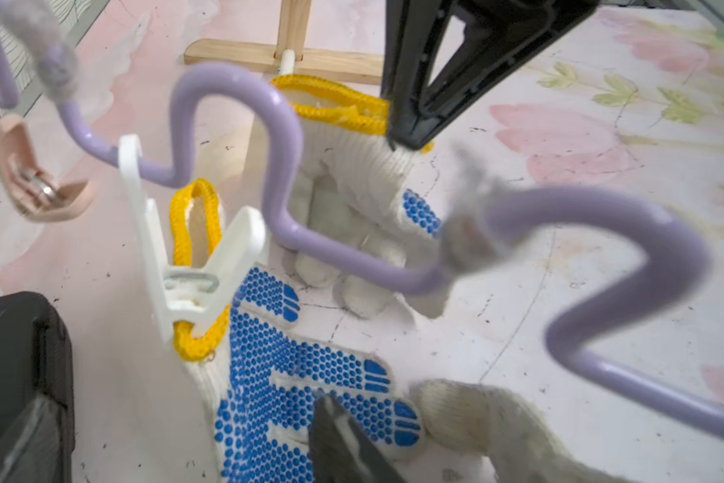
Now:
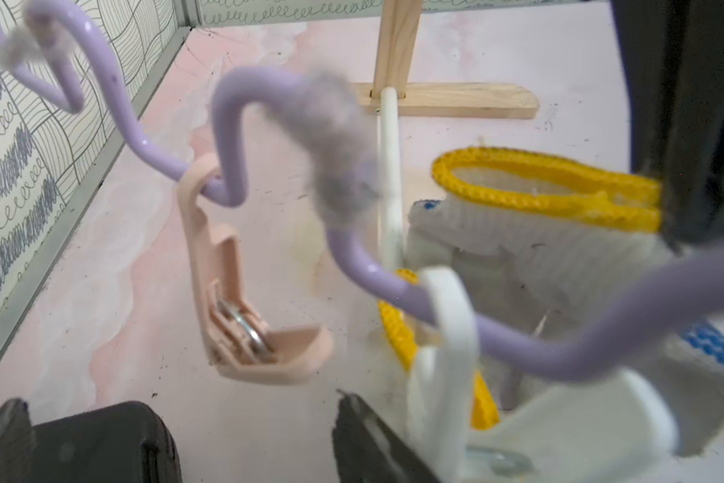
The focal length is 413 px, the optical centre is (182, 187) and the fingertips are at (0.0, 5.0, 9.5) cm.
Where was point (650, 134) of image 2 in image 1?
[389, 71]
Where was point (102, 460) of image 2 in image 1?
out of view
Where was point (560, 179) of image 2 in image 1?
[335, 97]
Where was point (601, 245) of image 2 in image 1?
[357, 145]
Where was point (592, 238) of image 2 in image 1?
[352, 141]
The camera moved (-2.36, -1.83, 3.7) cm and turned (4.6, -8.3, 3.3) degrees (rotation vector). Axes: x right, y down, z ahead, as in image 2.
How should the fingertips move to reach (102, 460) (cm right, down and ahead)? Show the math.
In image 1: out of view, so can't triangulate
Depth ≈ 17.2 cm
Right of the camera ≈ -3.3 cm
Down from the camera ≈ 10.6 cm
Offset = (right, down, depth) - fingertips = (-3.3, 10.6, 17.2) - (0.0, 5.0, 9.5) = (-3.3, 5.6, 7.7) cm
Between the fingers? no
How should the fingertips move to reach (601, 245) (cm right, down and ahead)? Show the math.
In image 1: (357, 145)
Lens distortion: small
Without the rotation = (357, 145) rotated by (-4.6, 8.3, -3.3) degrees = (429, 164)
Disparity in x = 429 - 601 = -172 px
Pixels from centre = 429 - 182 = 247 px
Depth = (focal length * move right - pixels from centre * move ahead) / disparity = (413 * (-2.36) - 247 * 3.7) / (-172) = (-974.68 - 913.9) / (-172) = -1888.58 / (-172) = 11.0 cm
Right of the camera = (x - centre x) * depth / focal length = (601 - 182) * 11.0 / 413 = 11.2 cm
Down from the camera = (y - centre y) * depth / focal length = (245 - 187) * 11.0 / 413 = 1.5 cm
Offset = (right, down, depth) - fingertips = (11.2, 1.5, 11.0) - (0.0, 5.0, 9.5) = (11.2, -3.5, 1.5) cm
Between the fingers? no
